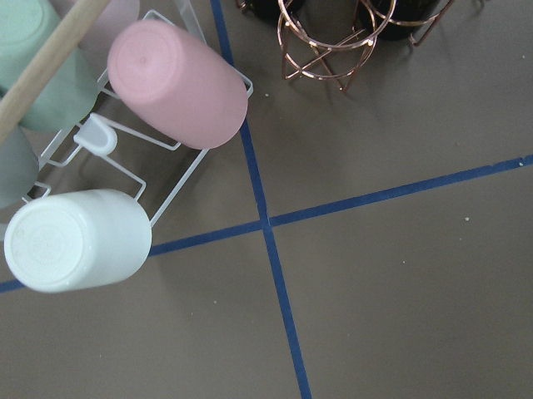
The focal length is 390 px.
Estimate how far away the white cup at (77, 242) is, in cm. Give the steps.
True size ≈ 6.0 cm
Opposite edges: (71, 193), (84, 288)
Apparent size = √((84 - 71)² + (288 - 193)²) = 96 px
Distance from the camera = focal length × true size / apparent size = 390 × 6.0 / 96 = 24.4 cm
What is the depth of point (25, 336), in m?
0.39
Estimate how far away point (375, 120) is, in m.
0.39
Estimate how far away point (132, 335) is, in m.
0.39
